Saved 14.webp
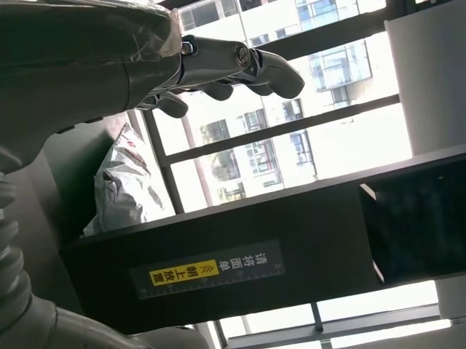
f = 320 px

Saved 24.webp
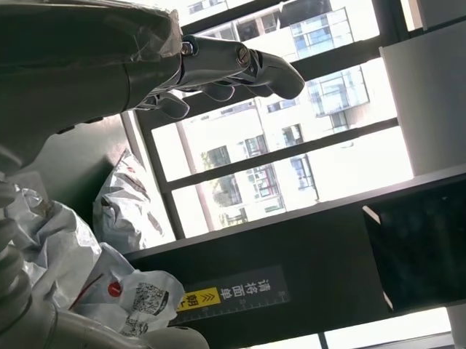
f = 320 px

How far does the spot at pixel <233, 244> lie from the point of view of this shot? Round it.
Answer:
41cm
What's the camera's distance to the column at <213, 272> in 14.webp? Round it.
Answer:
44cm
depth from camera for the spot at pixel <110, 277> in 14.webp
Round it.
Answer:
46cm
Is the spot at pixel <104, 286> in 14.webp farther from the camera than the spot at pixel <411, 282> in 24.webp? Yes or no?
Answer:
yes
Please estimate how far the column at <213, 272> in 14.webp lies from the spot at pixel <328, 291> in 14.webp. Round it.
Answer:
16cm
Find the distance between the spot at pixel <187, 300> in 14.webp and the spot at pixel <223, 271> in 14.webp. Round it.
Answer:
7cm
